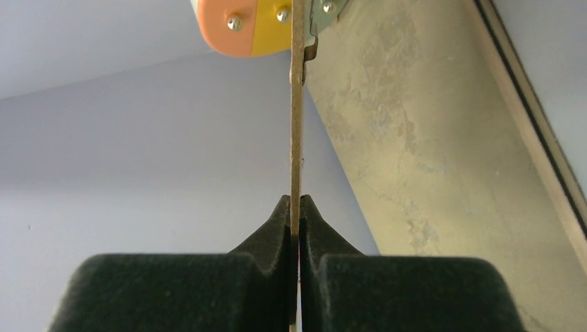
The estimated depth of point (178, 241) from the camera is 68.2 cm.
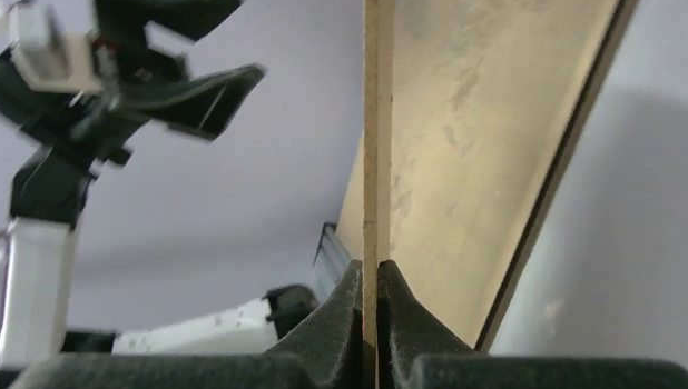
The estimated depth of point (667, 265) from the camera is 30.3 cm.
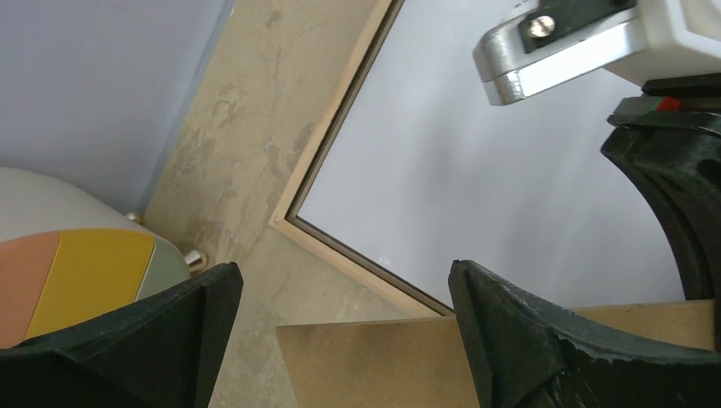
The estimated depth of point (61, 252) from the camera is 27.6 cm.
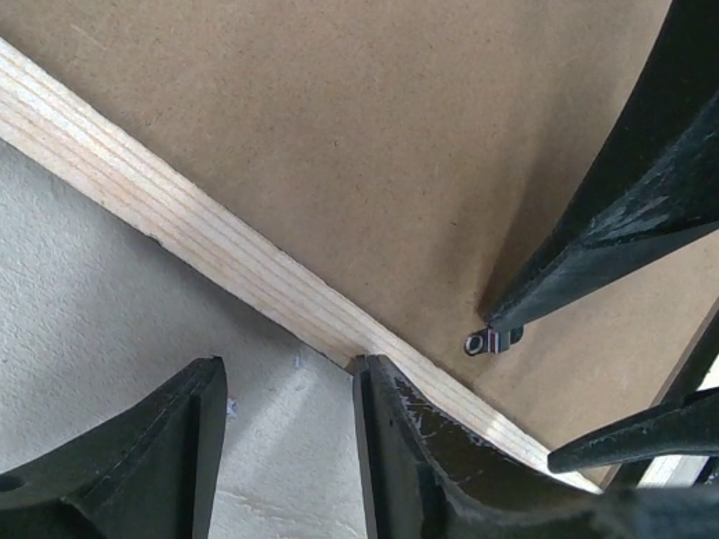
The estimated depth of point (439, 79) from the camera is 15.5 cm.
